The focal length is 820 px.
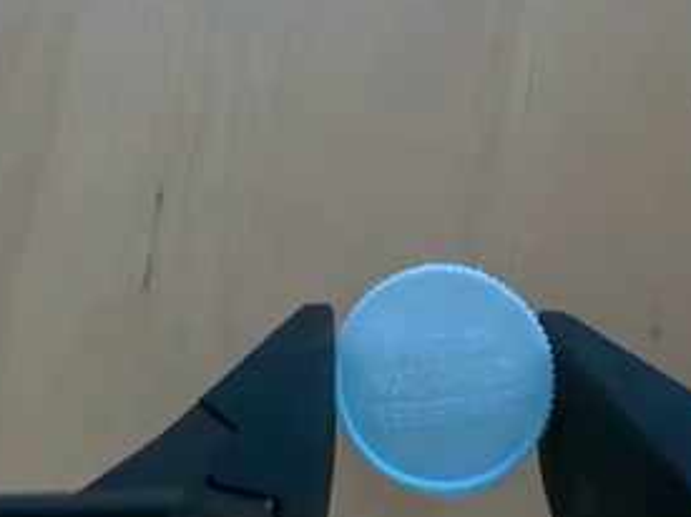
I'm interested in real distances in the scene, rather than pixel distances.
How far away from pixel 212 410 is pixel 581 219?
0.10m

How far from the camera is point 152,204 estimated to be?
0.17 m

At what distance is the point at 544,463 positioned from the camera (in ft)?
0.32

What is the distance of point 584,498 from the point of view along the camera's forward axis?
0.272 feet

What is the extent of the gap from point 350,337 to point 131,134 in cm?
9.6

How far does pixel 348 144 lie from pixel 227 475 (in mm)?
111

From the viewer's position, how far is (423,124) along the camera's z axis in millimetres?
166

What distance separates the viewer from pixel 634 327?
0.16 m

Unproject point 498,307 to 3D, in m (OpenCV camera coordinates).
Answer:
(0.018, 0.006, 0.096)

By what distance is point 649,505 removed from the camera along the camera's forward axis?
66 mm

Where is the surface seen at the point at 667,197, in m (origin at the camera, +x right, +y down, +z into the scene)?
(0.064, -0.012, 0.160)

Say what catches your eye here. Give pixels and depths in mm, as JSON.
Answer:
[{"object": "small bottle", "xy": [440, 377], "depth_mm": 96}]

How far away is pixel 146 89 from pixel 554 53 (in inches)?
3.39

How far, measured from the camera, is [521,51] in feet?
0.54

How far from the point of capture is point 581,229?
0.529 feet
